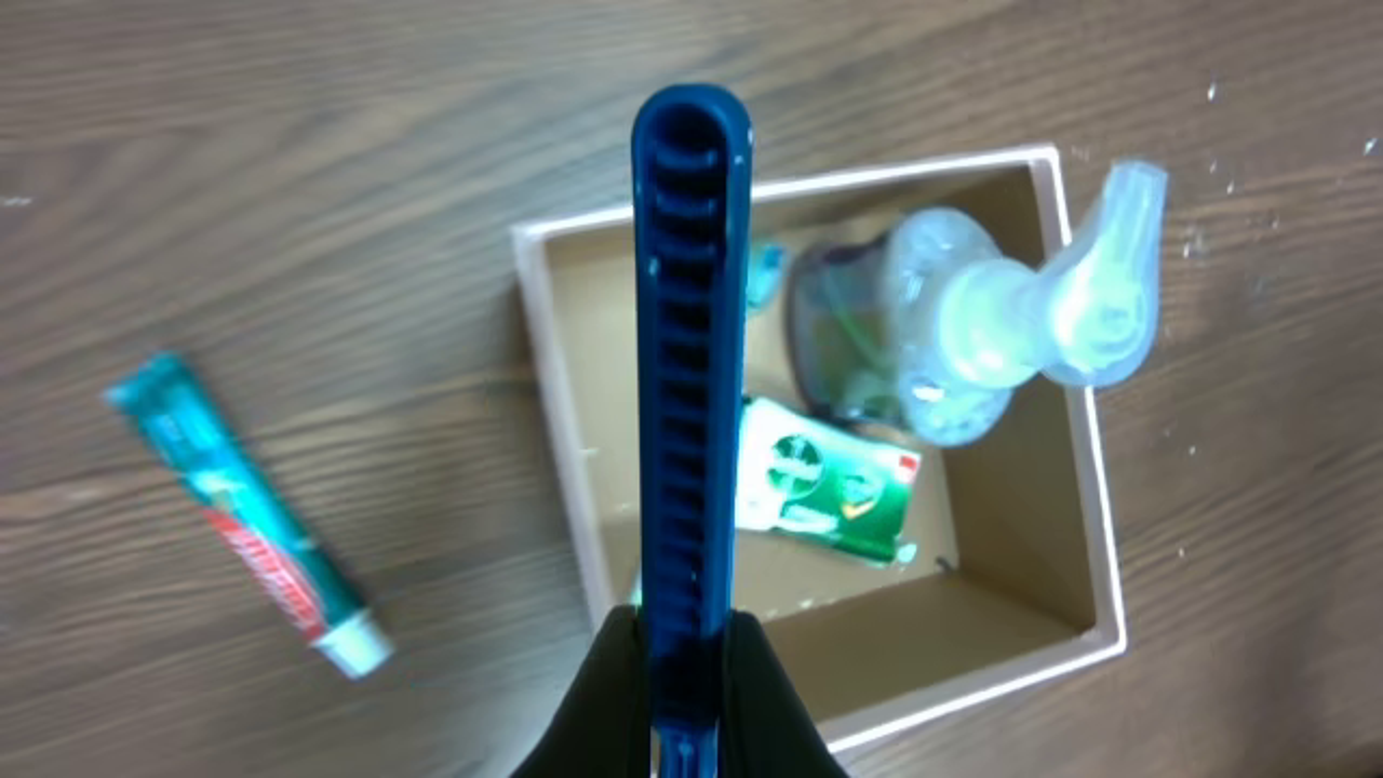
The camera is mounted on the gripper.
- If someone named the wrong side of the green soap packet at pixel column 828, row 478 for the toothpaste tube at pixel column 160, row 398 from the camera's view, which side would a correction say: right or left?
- Left.
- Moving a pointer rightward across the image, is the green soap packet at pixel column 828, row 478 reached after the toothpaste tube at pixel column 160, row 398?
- Yes.
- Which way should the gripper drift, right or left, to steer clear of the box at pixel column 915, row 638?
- Left.
